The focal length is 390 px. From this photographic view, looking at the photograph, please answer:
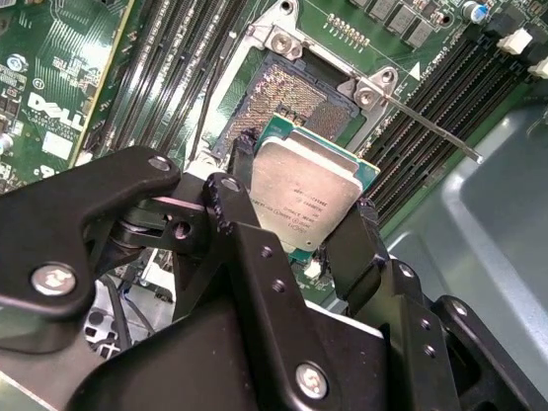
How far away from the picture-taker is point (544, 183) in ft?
0.546

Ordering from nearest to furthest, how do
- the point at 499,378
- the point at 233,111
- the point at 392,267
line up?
the point at 499,378, the point at 392,267, the point at 233,111

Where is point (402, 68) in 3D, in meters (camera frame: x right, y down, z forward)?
(0.059, -0.063, 0.181)

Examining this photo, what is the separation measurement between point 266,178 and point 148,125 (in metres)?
0.082

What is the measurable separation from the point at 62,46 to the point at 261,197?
0.378ft

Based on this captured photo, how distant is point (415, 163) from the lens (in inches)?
8.04

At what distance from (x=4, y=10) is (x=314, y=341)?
0.153 m

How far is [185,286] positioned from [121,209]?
1.09 inches

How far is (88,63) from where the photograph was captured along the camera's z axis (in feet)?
0.582

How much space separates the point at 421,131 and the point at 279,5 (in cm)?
9.0

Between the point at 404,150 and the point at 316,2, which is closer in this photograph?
the point at 316,2

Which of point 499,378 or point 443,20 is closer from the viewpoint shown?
point 499,378

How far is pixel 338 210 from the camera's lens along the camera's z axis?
15.1cm

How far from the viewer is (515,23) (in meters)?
0.158

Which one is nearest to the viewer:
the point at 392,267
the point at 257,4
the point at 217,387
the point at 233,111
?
the point at 217,387

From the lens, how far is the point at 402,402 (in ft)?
0.236

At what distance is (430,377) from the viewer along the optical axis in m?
0.078

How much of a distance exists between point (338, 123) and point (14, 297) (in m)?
0.162

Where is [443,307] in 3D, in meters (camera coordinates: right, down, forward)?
(0.049, 0.030, 0.112)

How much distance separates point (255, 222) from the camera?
0.334 feet

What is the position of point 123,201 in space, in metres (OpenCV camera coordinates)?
(-0.034, -0.001, 0.089)

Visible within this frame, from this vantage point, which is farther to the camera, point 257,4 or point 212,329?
point 257,4

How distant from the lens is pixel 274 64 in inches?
6.93
